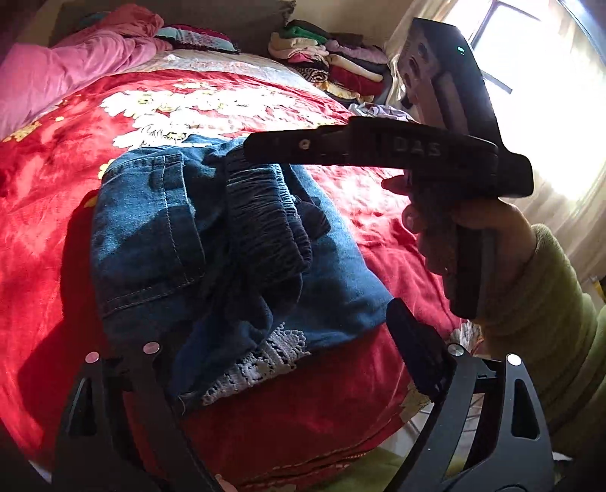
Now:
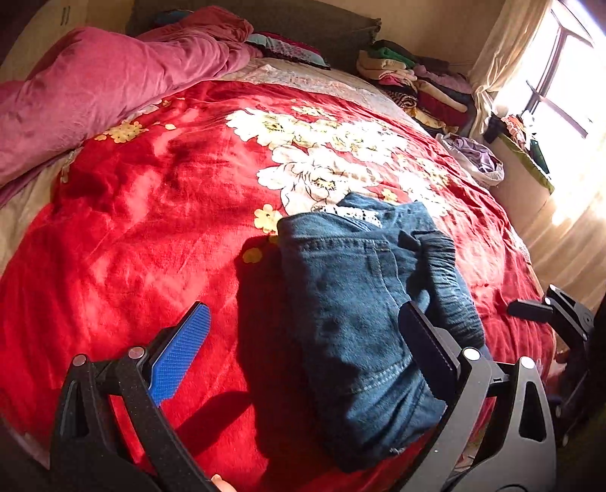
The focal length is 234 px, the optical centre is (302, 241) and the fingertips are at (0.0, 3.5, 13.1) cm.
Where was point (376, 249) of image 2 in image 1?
[165, 164]
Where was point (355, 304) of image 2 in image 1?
[122, 217]
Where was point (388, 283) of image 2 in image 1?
[170, 195]
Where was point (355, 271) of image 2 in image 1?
[134, 188]
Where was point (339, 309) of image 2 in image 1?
[107, 224]
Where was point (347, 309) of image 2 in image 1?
[113, 222]
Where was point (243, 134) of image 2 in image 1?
[113, 111]
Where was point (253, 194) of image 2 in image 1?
[105, 154]
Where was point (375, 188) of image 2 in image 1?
[232, 134]
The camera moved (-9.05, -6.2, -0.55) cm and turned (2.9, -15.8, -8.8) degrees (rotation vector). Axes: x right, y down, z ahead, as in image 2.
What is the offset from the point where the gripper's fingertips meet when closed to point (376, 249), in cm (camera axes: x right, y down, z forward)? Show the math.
Match in image 1: (165, 164)
Lens distortion: too large to triangulate
Depth ≈ 16.1 cm
Right of the camera ≈ 5.3 cm
Down from the camera ≈ 0.6 cm
From the fingertips = (right, down, depth) - fingertips = (5.3, 0.6, 16.1) - (0.0, 3.5, 13.1) = (5.3, -2.9, 3.0) cm
Between the fingers? no
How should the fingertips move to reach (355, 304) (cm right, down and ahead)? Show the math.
Match in image 1: (122, 217)
Lens distortion: too large to triangulate
Depth ≈ 13.7 cm
Right of the camera ≈ 3.2 cm
Down from the camera ≈ 3.9 cm
From the fingertips = (right, down, depth) - fingertips = (3.2, 3.9, 13.7) - (0.0, 3.5, 13.1) = (3.2, 0.4, 0.6) cm
Between the fingers? maybe
